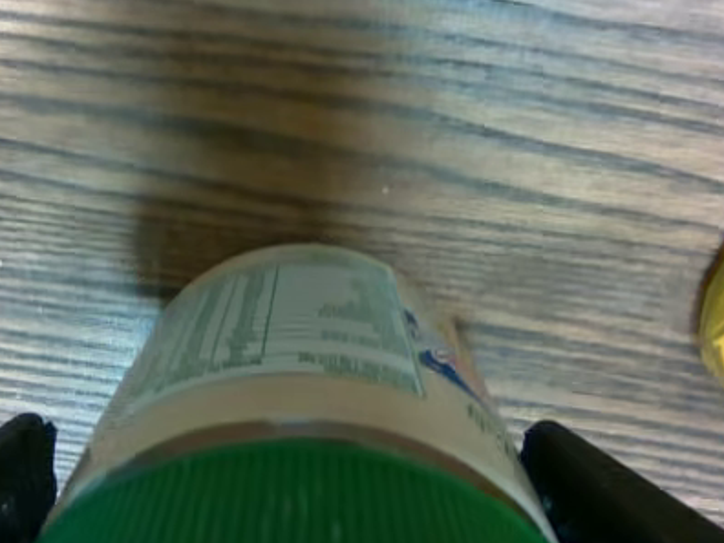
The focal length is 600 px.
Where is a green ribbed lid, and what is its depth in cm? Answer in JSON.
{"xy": [278, 500], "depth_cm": 6.0}
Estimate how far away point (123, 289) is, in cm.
12.1
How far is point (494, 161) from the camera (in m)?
0.111
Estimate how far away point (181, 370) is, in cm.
8.2
